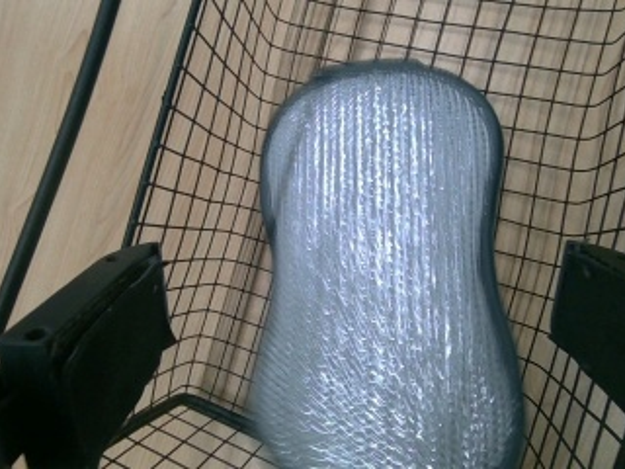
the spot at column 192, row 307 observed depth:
23 cm
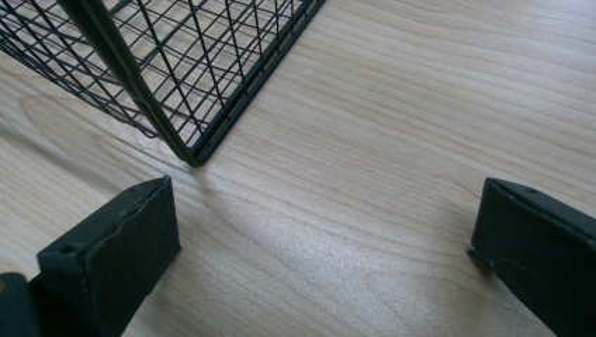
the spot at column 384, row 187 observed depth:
11 cm
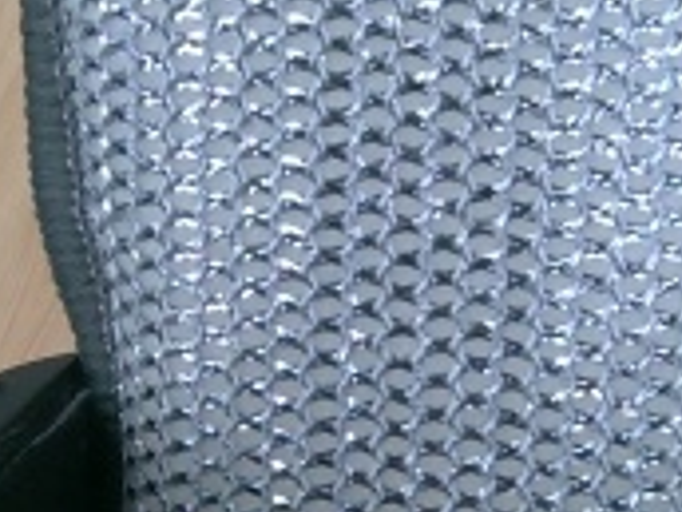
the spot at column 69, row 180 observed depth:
8 cm
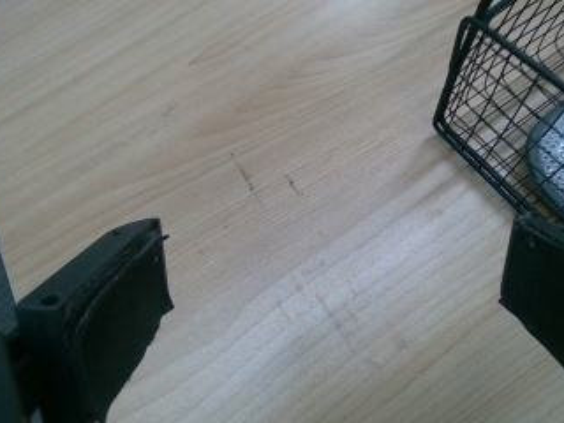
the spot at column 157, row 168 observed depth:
24 cm
